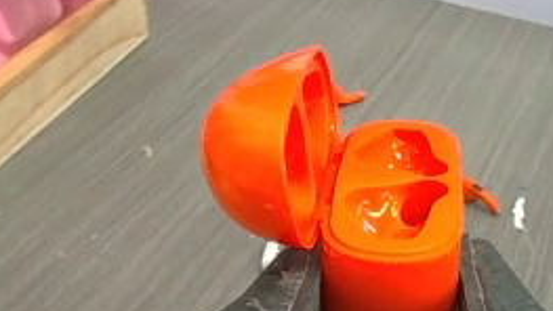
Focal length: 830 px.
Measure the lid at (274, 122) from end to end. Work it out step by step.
True size ≈ 2.8 cm
Opposite edges: (250, 230), (290, 53)
Apparent size = sqrt((290 - 250)^2 + (230 - 53)^2) = 181 px
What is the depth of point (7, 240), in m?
0.465
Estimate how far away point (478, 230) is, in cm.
50.6
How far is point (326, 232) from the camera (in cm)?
11.7
